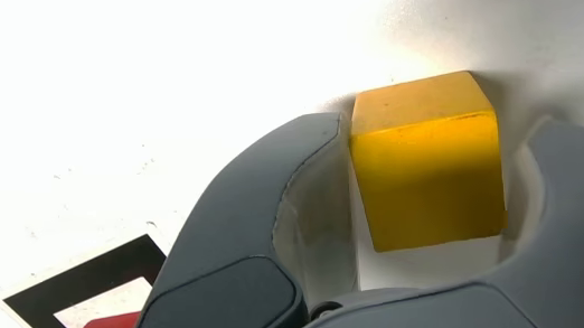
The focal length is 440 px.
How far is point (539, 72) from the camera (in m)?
0.148
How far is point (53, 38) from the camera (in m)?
0.158
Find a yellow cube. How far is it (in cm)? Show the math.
Position in the image: (425, 134)
Opposite edges: (355, 173), (498, 150)
Size in pixels = sqrt((498 - 355)^2 + (173 - 150)^2) = 145 px
Actual size ≈ 3.8 cm
Distance = focal length * actual size / size in pixels = 440 * 3.8 / 145 = 11.5 cm
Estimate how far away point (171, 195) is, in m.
0.182
